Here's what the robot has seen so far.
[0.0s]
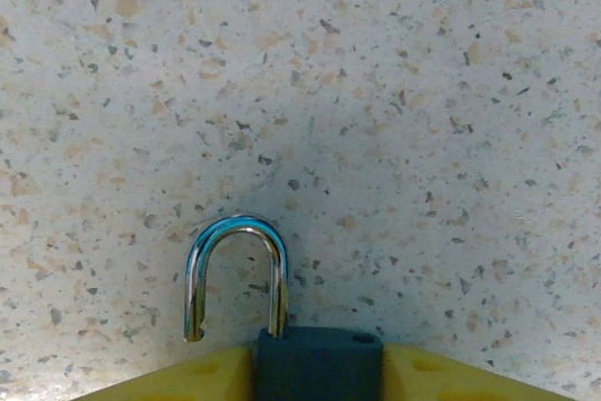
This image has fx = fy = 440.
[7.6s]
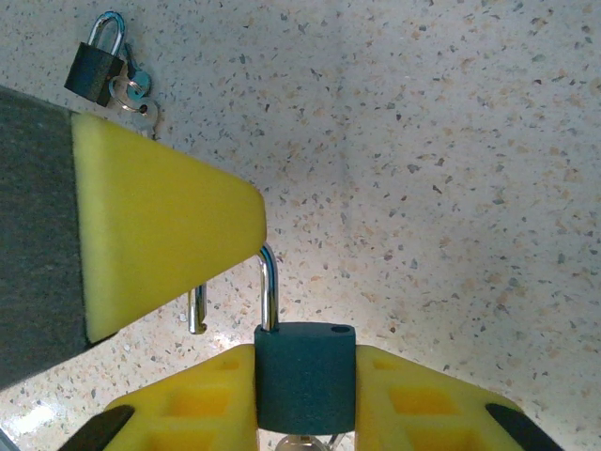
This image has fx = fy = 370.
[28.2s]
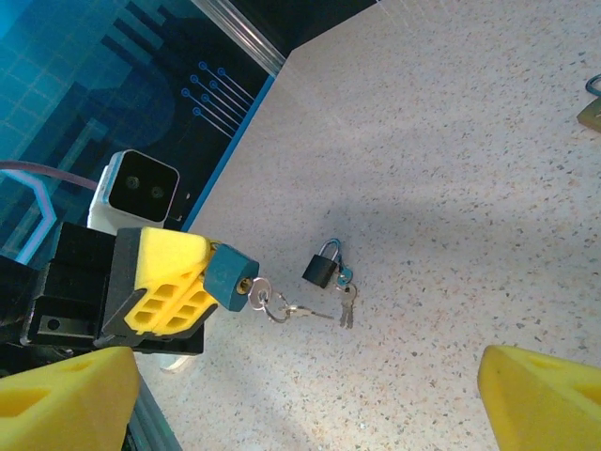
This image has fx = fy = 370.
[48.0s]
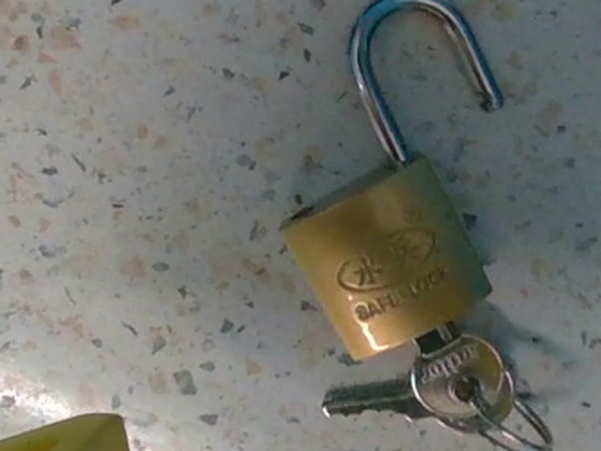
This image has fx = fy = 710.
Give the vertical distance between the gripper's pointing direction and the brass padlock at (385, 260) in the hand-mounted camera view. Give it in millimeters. up: 16 mm
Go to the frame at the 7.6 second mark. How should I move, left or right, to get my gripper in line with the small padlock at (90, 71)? left
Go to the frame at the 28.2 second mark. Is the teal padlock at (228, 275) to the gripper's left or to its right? left
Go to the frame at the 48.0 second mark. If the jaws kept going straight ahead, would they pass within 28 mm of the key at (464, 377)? yes
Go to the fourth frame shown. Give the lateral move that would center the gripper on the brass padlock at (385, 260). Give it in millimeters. right: 2 mm
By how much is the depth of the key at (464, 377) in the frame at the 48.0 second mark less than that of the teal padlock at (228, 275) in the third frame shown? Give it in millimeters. 49 mm
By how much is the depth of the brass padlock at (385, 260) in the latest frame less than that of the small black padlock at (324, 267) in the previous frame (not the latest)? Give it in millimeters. 251 mm
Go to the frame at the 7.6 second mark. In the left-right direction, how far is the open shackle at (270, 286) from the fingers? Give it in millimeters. left: 9 mm
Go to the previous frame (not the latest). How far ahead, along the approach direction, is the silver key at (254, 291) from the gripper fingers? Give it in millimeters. 62 mm
